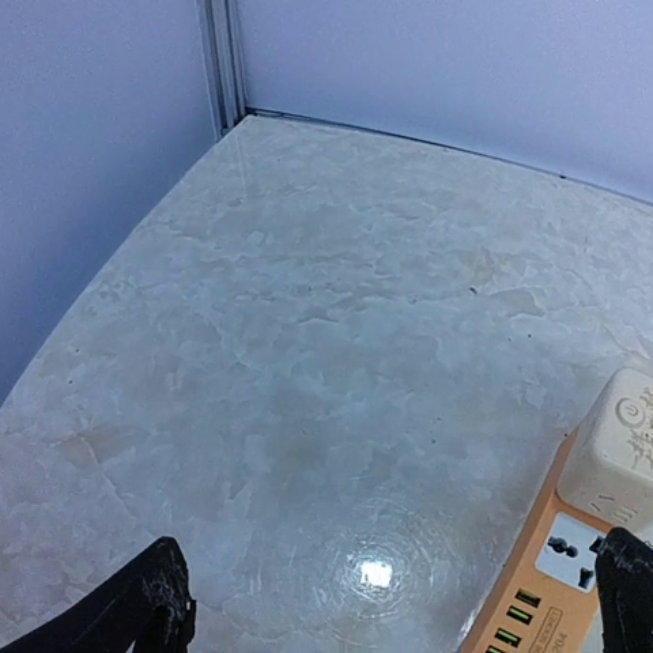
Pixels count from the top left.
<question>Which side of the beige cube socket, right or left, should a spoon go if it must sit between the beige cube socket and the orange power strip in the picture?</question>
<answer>left</answer>
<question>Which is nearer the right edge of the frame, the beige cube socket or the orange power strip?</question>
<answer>the beige cube socket</answer>
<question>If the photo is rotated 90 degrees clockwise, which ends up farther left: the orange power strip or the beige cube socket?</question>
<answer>the orange power strip</answer>
